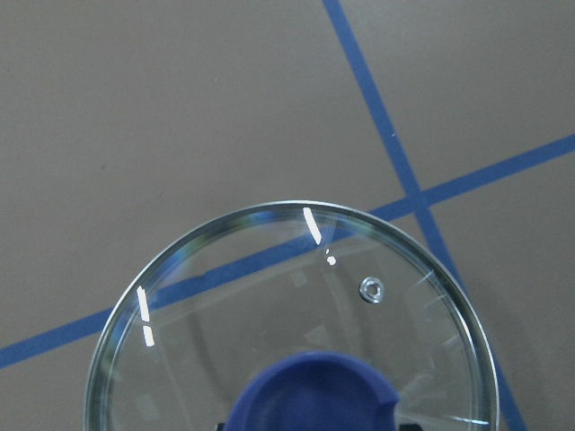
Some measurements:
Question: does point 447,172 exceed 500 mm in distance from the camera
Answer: no

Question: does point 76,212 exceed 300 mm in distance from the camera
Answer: no

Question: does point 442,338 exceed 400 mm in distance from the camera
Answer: no

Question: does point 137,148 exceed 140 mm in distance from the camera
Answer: yes

